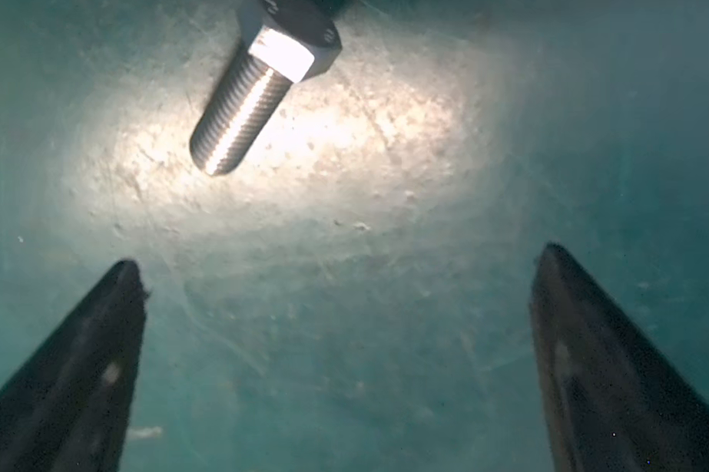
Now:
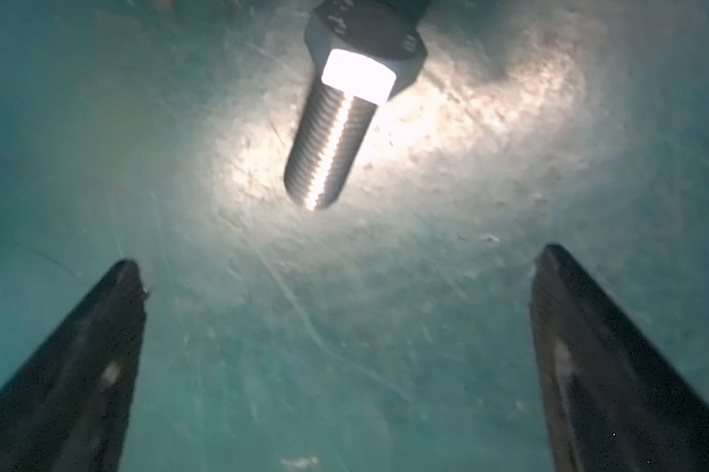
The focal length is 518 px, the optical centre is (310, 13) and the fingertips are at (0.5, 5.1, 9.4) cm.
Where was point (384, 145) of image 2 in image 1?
[286, 128]
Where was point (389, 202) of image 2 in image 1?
[280, 182]
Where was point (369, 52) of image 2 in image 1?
[294, 35]
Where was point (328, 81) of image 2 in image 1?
[254, 53]
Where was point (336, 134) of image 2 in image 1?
[250, 105]
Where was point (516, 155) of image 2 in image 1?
[398, 155]
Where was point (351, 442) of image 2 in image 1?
[198, 413]
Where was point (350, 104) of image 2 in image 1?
[269, 79]
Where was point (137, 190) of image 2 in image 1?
[36, 136]
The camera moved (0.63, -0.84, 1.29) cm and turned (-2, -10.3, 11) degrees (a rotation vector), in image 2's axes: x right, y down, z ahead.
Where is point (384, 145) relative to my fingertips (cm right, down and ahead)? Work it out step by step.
Same point in image 1: (286, 128)
Lens distortion: small
Corrected for the turn = (286, 128) rotated by (2, 10.3, -11) degrees = (400, 104)
Shift in y = 104 − 145 = -41 px
Pixels from centre = 104 − 13 = 91 px
Depth = (focal length × move down − pixels from centre × move ahead) / shift = (518 × (-0.84) − 91 × 1.29) / (-41) = (-435.12 − 117.39) / (-41) = -552.51 / (-41) = 13.5 cm
Right of the camera ≈ 1.9 cm
Down from the camera ≈ 3.2 cm
From the fingertips = (right, down, depth) − fingertips = (1.9, 3.2, 13.5) − (0.5, 5.1, 9.4) = (1.4, -1.9, 4.1) cm
Between the fingers? no
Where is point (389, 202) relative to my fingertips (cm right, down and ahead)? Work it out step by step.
Same point in image 1: (280, 182)
Lens distortion: small
Corrected for the turn = (280, 182) rotated by (2, 10.3, -11) degrees = (404, 158)
Shift in y = 158 − 202 = -44 px
Pixels from centre = 158 − 13 = 145 px
Depth = (focal length × move down − pixels from centre × move ahead) / shift = (518 × (-0.84) − 145 × 1.29) / (-44) = (-435.12 − 187.05) / (-44) = -622.17 / (-44) = 14.1 cm
Right of the camera ≈ 2.2 cm
Down from the camera ≈ 4.8 cm
From the fingertips = (right, down, depth) − fingertips = (2.2, 4.8, 14.1) − (0.5, 5.1, 9.4) = (1.7, -0.3, 4.7) cm
Between the fingers? no
